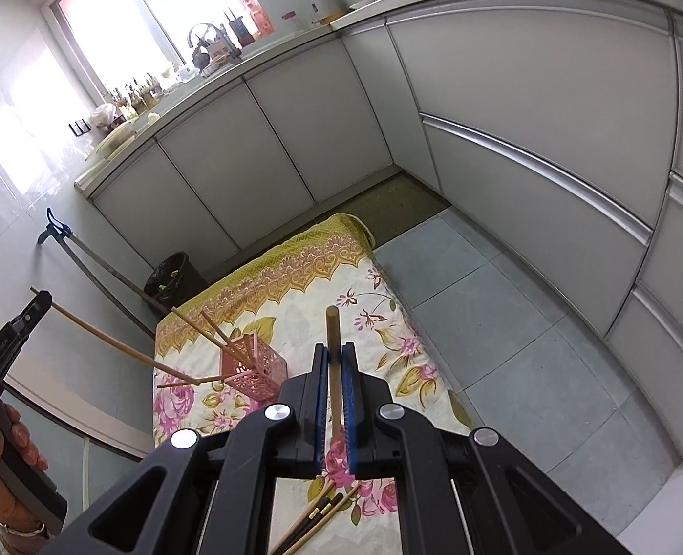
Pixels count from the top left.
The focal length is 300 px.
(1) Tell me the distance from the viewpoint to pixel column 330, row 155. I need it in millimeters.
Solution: 1206mm
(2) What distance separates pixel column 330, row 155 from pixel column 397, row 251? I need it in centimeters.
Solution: 51.3cm
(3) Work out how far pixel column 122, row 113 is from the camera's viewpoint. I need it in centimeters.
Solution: 117.9cm
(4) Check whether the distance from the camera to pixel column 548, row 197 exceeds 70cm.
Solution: Nope
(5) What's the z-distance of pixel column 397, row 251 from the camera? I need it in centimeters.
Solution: 106.1cm
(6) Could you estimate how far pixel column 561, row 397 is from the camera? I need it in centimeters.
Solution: 52.9cm
